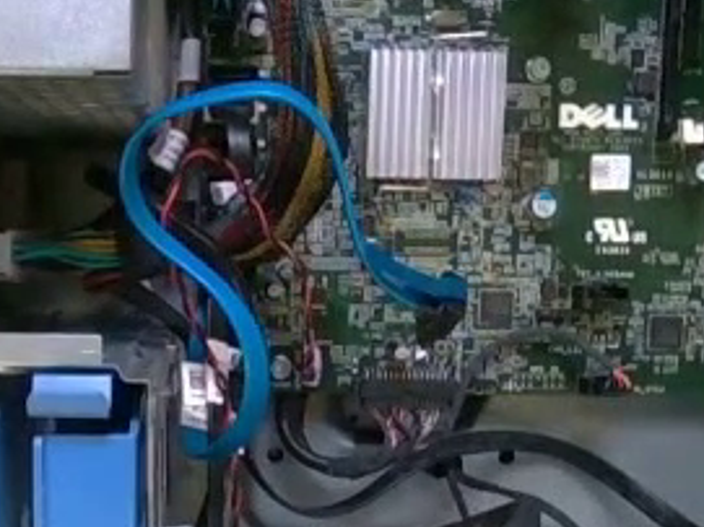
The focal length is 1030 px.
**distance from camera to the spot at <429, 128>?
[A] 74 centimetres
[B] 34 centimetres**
[B] 34 centimetres

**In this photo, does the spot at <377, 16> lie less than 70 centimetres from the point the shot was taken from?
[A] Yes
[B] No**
[A] Yes

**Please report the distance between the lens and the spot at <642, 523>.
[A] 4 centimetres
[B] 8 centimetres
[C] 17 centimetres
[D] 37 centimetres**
[D] 37 centimetres

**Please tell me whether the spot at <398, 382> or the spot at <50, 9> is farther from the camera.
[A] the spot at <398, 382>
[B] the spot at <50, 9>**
[A] the spot at <398, 382>

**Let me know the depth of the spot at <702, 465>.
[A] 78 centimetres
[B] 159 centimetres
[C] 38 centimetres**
[C] 38 centimetres

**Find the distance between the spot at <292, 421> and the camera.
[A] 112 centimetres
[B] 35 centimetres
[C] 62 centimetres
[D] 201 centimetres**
[B] 35 centimetres

